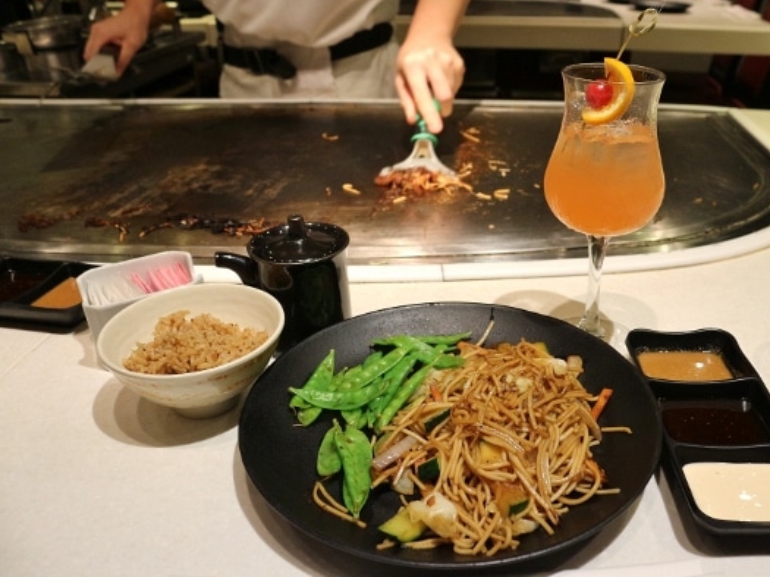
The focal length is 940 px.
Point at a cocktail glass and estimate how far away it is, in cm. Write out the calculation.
Pixel: (606, 169)
Opposite edges: (588, 331), (629, 66)
Apparent span = sqrt((629 - 588)^2 + (331 - 66)^2) = 268 px
True span: about 18.2 cm
Depth = focal length * true span / apparent span = 940 * 18.2 / 268 = 63.8 cm
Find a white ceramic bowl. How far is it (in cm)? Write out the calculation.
Pixel: (194, 383)
Opposite edges: (101, 361), (283, 325)
Apparent span = sqrt((283 - 101)^2 + (361 - 325)^2) = 186 px
True span: about 12.3 cm
Depth = focal length * true span / apparent span = 940 * 12.3 / 186 = 62.2 cm
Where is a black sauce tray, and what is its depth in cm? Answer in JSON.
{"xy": [729, 432], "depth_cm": 58.3}
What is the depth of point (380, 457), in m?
0.567
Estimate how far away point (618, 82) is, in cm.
60.9
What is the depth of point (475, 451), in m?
0.569
